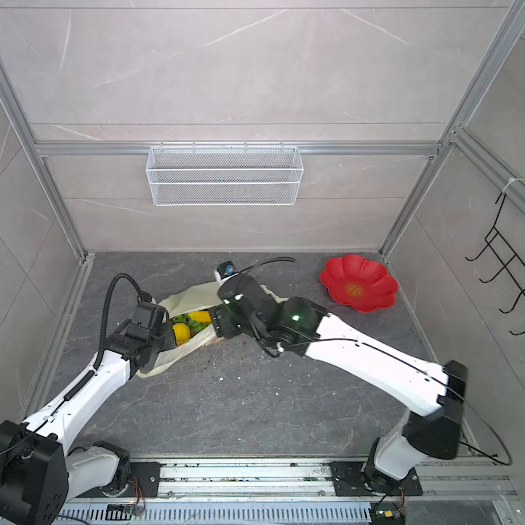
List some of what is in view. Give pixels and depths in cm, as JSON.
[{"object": "red flower-shaped plate", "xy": [355, 281], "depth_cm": 114.5}, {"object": "black wire hook rack", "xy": [523, 282], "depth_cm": 72.2}, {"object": "white wire mesh basket", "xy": [173, 180], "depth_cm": 95.5}]
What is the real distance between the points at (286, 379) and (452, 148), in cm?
82.0
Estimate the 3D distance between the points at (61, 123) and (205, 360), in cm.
79.5
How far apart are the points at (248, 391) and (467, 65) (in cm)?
100.5
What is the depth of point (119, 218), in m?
1.153
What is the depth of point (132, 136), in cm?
92.1
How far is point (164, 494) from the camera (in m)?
0.743
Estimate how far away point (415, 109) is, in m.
0.875
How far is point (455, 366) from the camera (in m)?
0.444
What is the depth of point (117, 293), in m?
1.110
